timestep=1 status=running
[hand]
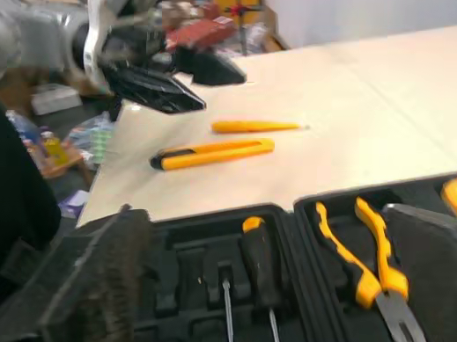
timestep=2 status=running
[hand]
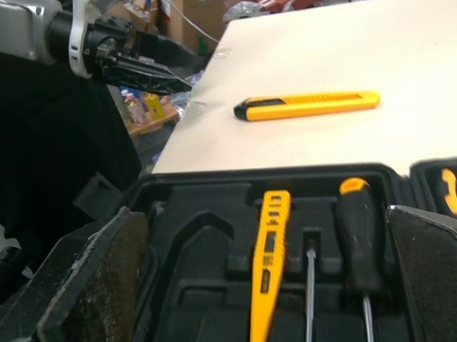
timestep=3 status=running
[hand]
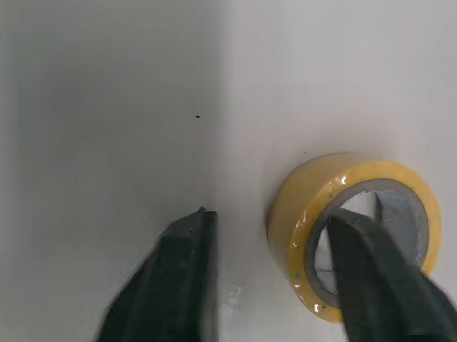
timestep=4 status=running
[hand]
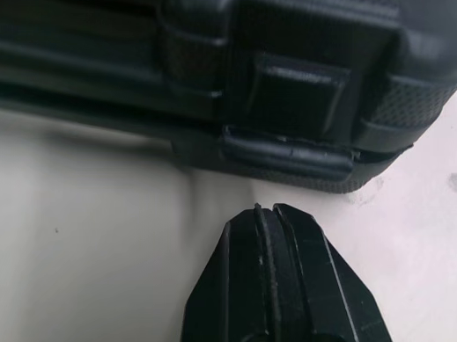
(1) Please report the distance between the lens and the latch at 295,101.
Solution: About 2.6 inches.
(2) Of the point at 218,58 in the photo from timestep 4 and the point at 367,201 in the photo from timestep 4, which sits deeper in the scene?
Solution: The point at 367,201 in the photo from timestep 4.
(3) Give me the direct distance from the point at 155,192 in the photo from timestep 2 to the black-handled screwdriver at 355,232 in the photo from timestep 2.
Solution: About 5.7 inches.
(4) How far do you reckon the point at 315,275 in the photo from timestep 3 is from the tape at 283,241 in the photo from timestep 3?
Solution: About 0.5 inches.
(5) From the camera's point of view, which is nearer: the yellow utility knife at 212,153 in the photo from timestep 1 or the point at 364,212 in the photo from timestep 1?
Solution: The point at 364,212 in the photo from timestep 1.
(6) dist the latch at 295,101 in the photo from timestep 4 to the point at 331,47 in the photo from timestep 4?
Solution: About 0.5 inches.
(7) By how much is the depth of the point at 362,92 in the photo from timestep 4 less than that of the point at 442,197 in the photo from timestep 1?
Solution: 7.8 inches.
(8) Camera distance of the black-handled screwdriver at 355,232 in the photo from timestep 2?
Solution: About 7.5 inches.
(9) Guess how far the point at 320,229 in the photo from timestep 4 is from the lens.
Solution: About 2.8 inches.
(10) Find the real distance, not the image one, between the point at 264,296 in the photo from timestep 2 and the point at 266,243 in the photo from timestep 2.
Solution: About 1.4 inches.
